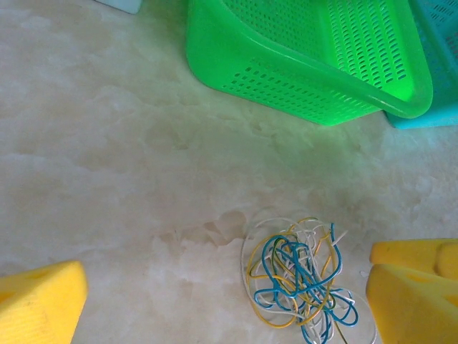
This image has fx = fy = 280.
The forward distance from the fingertips along the gripper's axis to the teal perforated plastic basket seen at [431, 21] is 300 mm.
Counting only the direction the gripper points, the green basket seen at [361, 71] is ahead of the jaw tips by 288 mm.
Relative to where the gripper currently aims, the green basket seen at [361, 71] lies 162 mm right and 36 mm up.
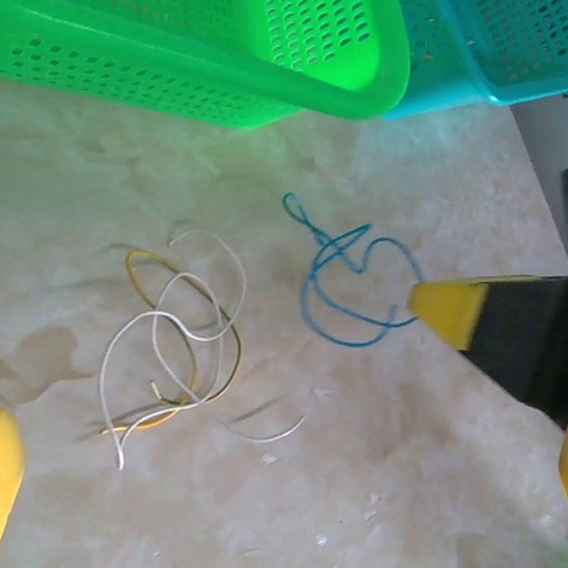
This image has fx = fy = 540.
The forward distance from the fingertips along the gripper's axis to the bright green perforated plastic basket seen at [160, 35] is 137 mm.
Relative to where the gripper currently aims, the bright green perforated plastic basket seen at [160, 35] lies 47 mm left and 54 mm up.
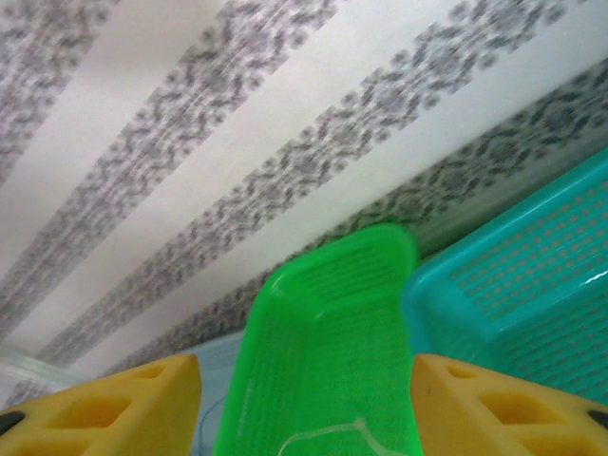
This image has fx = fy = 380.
The forward distance from the fingertips along the gripper's axis to the green basket seen at [324, 361] is 317 mm.
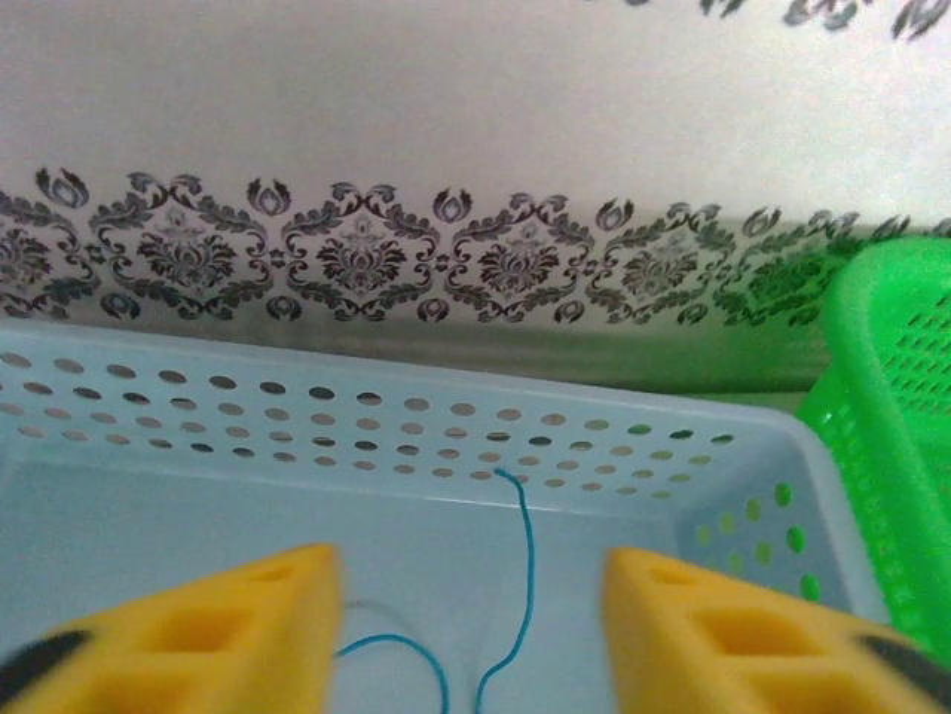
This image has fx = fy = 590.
The forward distance from the fingertips along the gripper's axis to the green basket seen at [880, 405] is 88 mm.
